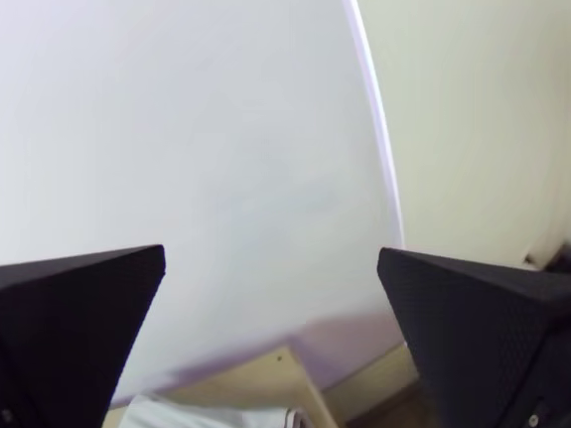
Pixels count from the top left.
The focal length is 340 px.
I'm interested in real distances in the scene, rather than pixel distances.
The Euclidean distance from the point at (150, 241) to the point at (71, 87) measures 21.8 cm.
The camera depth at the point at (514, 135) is 61.3 cm.
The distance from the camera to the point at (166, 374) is 53.9 cm.
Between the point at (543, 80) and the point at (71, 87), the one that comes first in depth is the point at (71, 87).
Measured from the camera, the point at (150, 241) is 42.1 cm away.
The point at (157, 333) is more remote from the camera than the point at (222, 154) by 8.7 cm.
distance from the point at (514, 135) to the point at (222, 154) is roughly 62.5 cm
